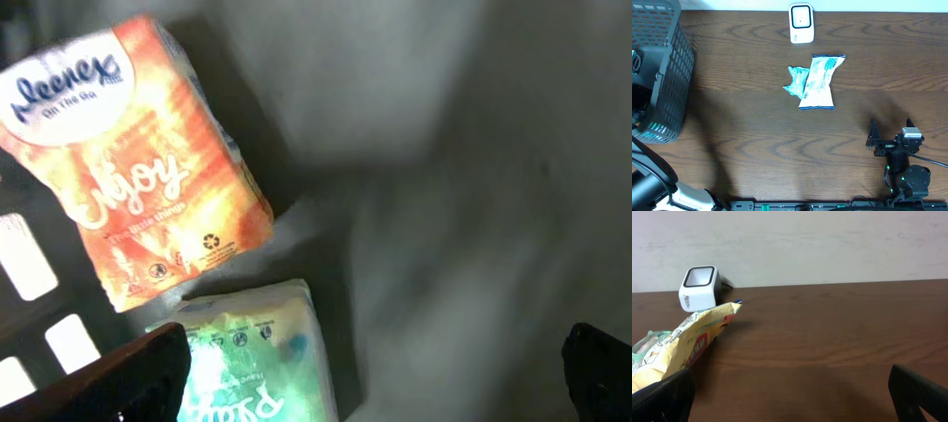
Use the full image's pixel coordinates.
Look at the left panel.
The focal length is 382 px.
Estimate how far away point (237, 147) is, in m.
0.124
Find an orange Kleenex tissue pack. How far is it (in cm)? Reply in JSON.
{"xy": [124, 153], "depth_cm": 10.6}
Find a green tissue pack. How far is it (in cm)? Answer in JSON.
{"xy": [247, 358], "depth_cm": 12.5}
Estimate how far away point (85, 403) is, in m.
0.063
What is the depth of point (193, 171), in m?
0.112
